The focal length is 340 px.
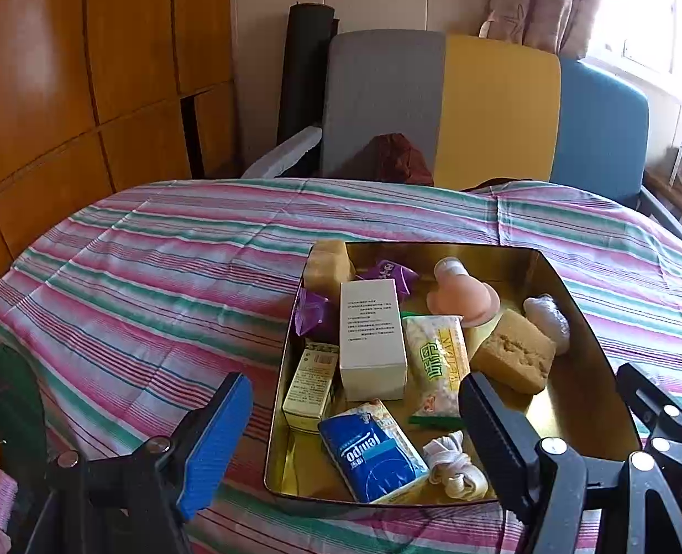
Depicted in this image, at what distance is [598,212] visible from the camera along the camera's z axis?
0.477m

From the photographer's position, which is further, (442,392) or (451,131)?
(451,131)

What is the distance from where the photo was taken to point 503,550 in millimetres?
160

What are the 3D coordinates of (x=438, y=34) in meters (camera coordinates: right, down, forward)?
(0.298, -0.768, 0.840)

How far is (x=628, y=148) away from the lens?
0.756 m

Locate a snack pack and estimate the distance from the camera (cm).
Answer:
(436, 355), 26.0 cm

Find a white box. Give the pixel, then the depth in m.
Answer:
[369, 333], 0.262 m

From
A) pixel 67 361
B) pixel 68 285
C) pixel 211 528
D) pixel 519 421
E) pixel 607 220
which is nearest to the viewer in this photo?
pixel 519 421

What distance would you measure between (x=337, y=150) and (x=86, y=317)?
91.5cm

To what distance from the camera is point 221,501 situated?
203 millimetres

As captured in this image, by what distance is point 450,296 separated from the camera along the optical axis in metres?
0.321

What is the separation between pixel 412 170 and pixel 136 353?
2.698 feet

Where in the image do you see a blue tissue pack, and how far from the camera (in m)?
(369, 450), 0.209 m

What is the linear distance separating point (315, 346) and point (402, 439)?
0.353 ft

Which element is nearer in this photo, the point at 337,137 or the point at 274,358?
the point at 274,358

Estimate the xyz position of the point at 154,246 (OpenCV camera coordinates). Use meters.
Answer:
(-0.303, -0.050, 0.491)

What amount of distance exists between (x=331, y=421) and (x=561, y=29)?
4.254ft

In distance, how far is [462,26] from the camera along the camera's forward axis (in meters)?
0.940

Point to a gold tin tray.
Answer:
(473, 252)

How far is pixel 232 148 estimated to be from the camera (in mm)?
1367

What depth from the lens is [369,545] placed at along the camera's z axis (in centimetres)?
17.8
